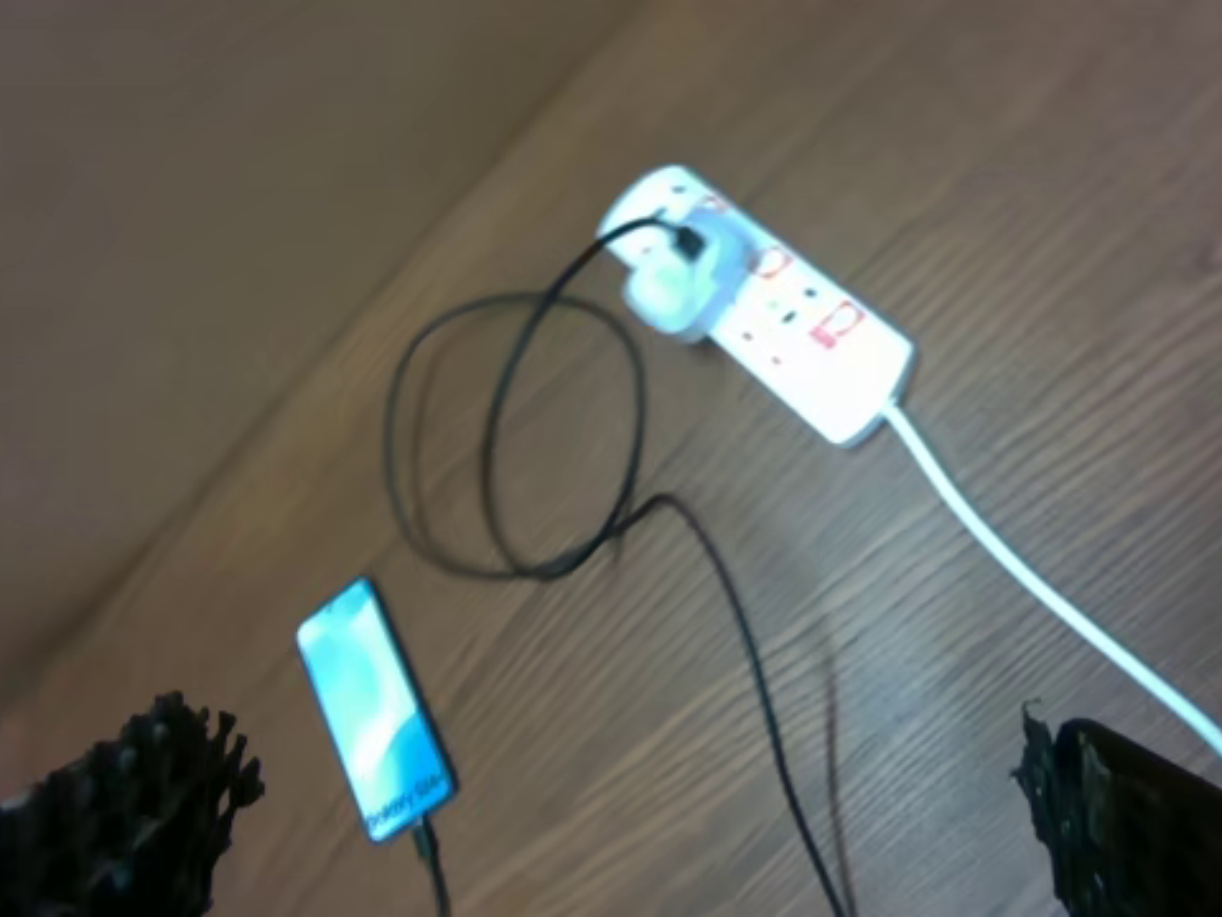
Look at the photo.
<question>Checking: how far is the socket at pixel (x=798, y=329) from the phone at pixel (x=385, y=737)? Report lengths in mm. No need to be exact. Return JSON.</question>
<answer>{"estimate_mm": 367}</answer>
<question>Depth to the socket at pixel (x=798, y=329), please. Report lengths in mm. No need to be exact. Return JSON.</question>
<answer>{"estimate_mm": 446}</answer>
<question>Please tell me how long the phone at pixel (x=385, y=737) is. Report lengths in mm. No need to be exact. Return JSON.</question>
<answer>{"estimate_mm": 159}</answer>
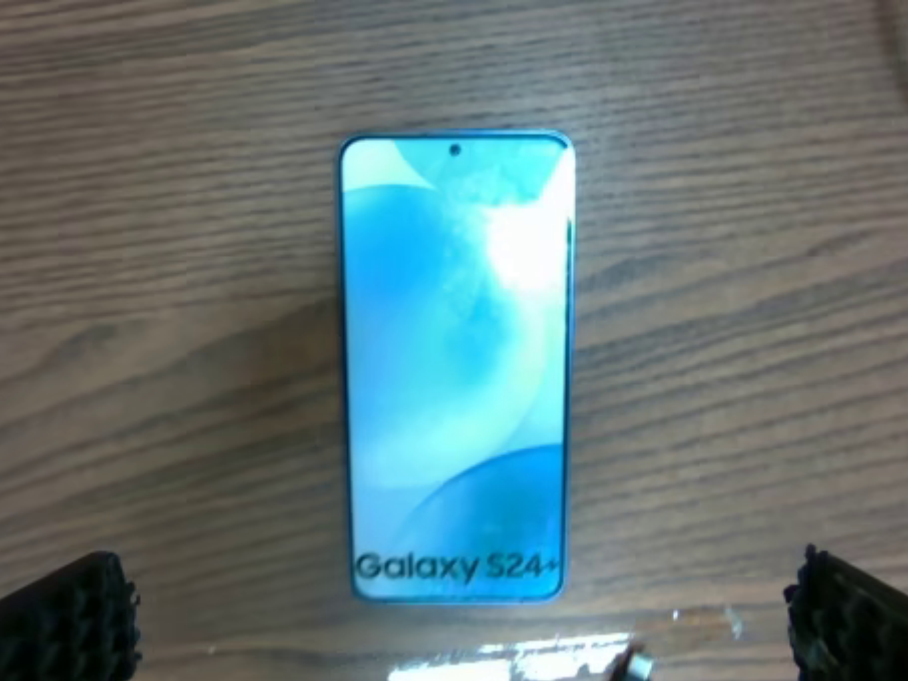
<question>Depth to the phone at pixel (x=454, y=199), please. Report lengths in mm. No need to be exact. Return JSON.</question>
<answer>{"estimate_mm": 207}</answer>
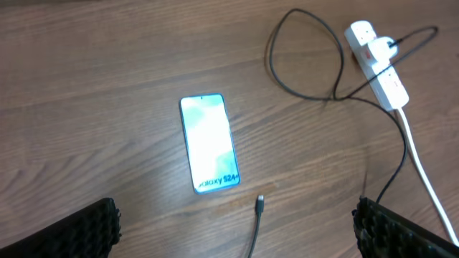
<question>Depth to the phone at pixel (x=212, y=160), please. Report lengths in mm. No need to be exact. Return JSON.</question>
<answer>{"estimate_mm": 378}</answer>
